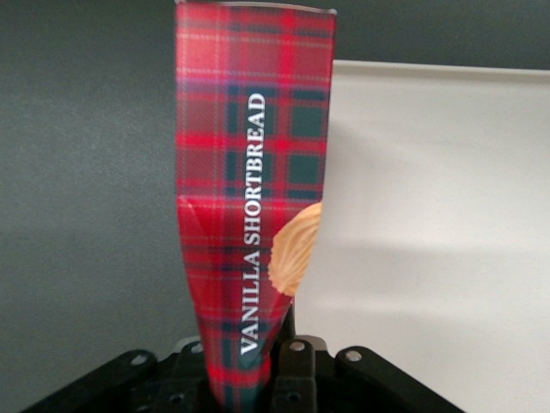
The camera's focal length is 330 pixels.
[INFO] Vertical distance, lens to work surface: 0.22 m
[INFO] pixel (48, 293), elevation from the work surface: 0.00 m
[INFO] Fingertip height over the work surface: 0.06 m
